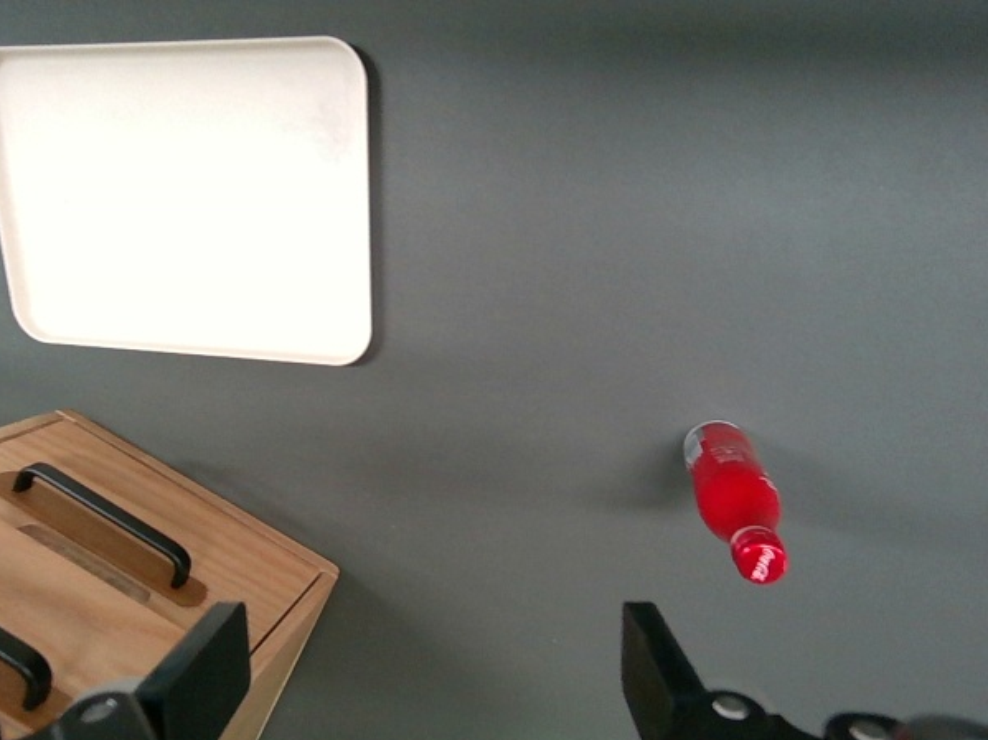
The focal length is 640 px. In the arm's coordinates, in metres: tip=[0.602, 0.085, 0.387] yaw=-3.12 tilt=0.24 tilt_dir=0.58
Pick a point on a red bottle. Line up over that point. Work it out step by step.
Red bottle: pixel (736, 495)
Going straight down, the gripper lands at: (556, 337)
Error right in the picture ≈ 0.127 m
Error up in the picture ≈ -0.080 m
Picture right, in the arm's axes = (cos(yaw), sin(yaw)) = (cos(-3.12), sin(-3.12)) = (-1.000, -0.022)
Picture up, in the arm's axes = (-sin(yaw), cos(yaw)) = (0.022, -1.000)
Move = error right × picture right + error up × picture up = 0.127 × (-1.000, -0.022) + (-0.080) × (0.022, -1.000) = (-0.129, 0.077) m
New position = tip + move = (0.602, 0.085) + (-0.129, 0.077) = (0.473, 0.162) m
Distance to move = √((-0.129)² + 0.077²) = 0.150 m
Already lined up (within 0.02 m)? 0.150 ≥ 0.02, so no
